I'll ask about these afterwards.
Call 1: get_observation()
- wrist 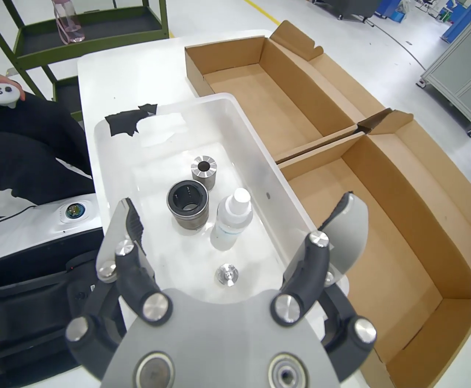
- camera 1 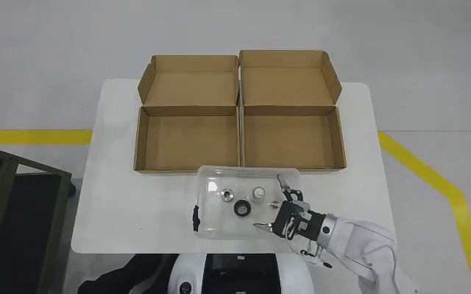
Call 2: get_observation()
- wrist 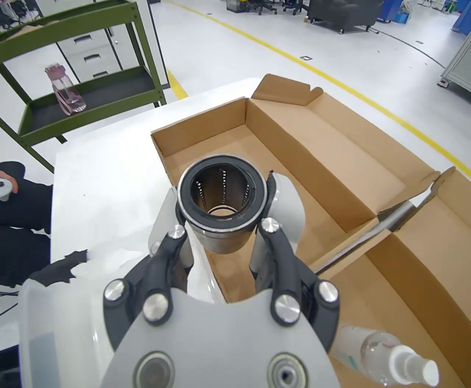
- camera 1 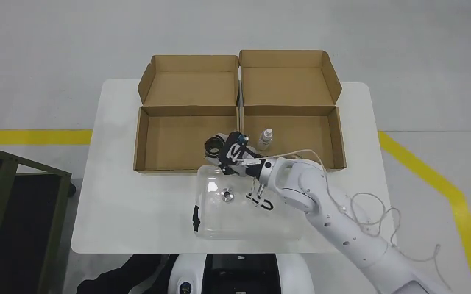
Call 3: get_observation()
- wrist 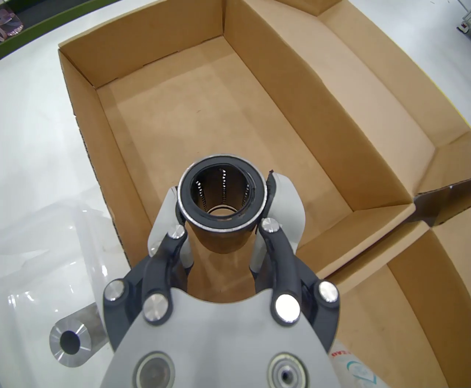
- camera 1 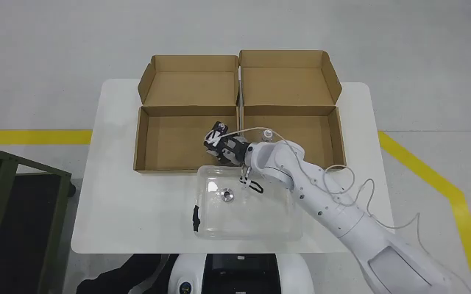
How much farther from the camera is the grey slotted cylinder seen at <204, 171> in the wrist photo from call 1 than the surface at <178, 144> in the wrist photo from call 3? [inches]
1.8 inches
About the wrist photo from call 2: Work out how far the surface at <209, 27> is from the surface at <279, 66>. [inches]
73.3 inches
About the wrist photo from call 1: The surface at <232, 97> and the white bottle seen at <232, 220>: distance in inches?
7.6 inches
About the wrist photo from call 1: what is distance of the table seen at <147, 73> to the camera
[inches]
16.4 inches
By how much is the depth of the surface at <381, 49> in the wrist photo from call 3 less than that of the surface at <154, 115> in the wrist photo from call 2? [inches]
8.2 inches
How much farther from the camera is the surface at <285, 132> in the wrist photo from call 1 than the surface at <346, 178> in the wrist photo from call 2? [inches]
4.7 inches
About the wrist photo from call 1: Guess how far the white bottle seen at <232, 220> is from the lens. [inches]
6.6 inches
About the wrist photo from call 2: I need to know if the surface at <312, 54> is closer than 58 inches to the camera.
no
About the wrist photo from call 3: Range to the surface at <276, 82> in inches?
8.1 inches
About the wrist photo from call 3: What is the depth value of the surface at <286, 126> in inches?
8.5 inches
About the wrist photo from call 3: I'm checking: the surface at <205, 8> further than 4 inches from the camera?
yes
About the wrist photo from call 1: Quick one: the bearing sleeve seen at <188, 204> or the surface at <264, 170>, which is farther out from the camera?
the bearing sleeve seen at <188, 204>
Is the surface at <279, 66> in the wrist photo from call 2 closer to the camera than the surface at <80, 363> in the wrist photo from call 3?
no
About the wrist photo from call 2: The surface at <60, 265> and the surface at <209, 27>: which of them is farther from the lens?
the surface at <209, 27>
